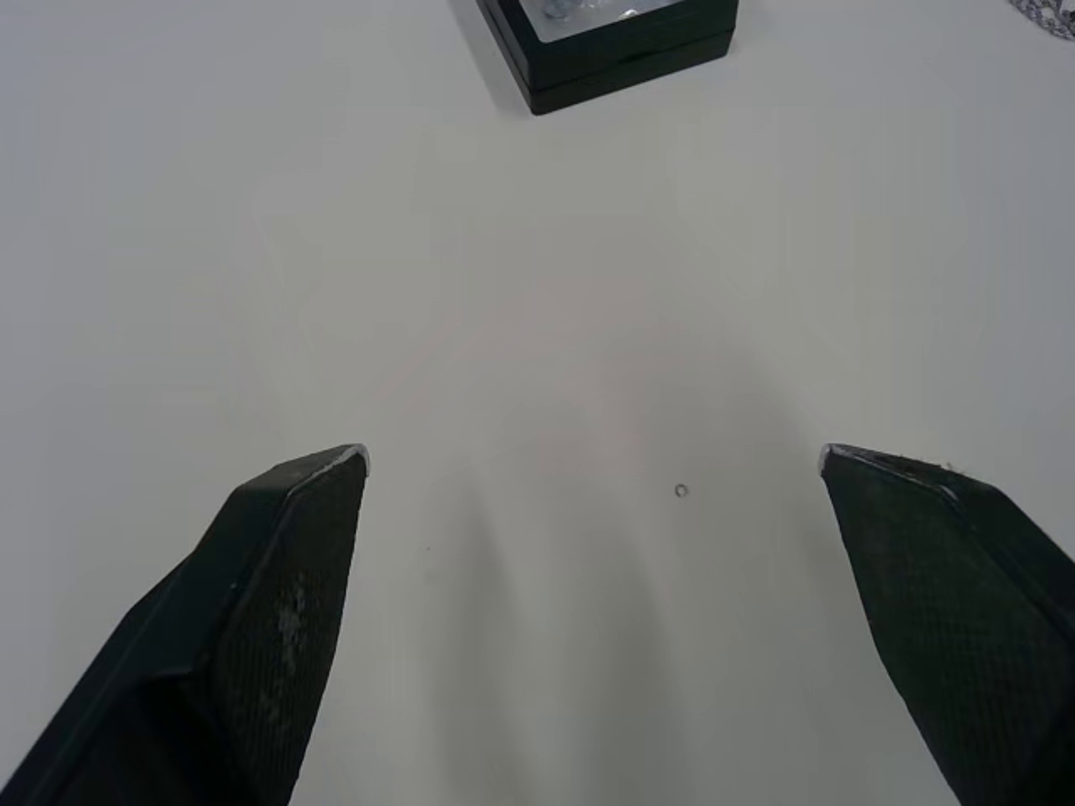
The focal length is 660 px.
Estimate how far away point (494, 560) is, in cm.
15.4
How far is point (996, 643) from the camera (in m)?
0.063
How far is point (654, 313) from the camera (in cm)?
17.6
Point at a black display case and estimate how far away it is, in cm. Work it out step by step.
Position in the image: (565, 62)
Edges: (506, 57), (718, 57)
Size in the image = 718 - 506 = 212 px
Real size ≈ 6.8 cm
Depth = focal length * real size / size in the image = 660 * 6.8 / 212 = 21.2 cm
